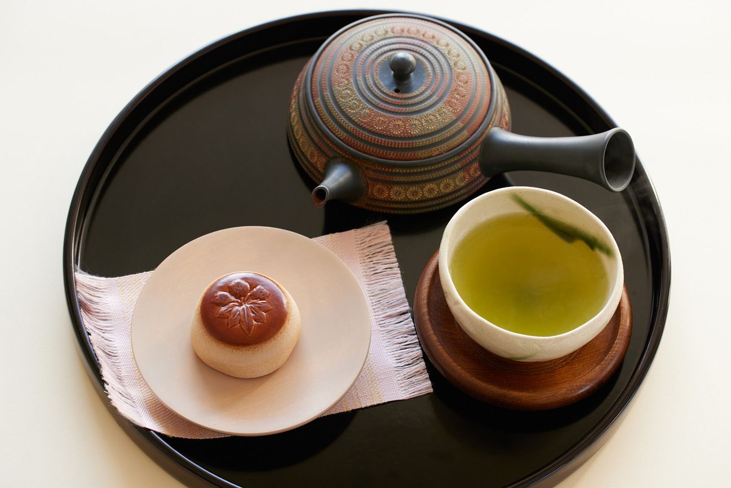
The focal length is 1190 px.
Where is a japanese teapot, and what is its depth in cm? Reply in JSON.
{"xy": [422, 121], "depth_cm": 62.3}
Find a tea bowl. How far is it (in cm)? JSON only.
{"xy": [568, 224], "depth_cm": 59.6}
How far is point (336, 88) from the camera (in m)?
0.634
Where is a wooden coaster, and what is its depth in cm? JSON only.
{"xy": [509, 372], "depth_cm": 59.4}
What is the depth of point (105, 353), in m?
0.617
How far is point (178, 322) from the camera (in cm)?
60.8
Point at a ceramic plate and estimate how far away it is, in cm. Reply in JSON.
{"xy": [307, 360], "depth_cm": 60.3}
